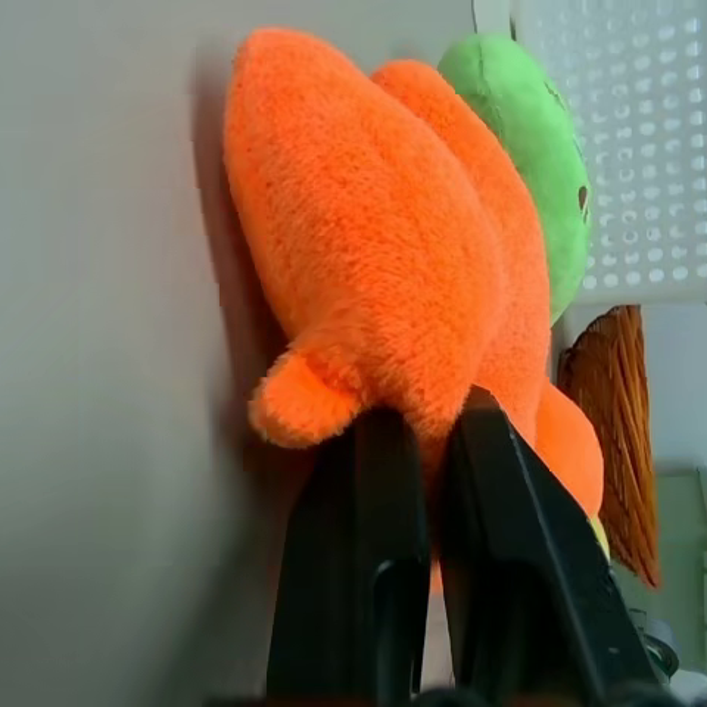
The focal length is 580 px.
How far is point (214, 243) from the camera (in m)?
0.09
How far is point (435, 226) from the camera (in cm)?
8.3
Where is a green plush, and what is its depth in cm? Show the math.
Pixel: (486, 67)
Endpoints: (478, 34), (584, 270)
Span in the image = √((584 - 478)² + (270 - 34)²) = 259 px
Actual span ≈ 7.7 cm
Depth = focal length × actual span / span in the image = 580 × 7.7 / 259 = 17.2 cm
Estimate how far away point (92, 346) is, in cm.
7.2
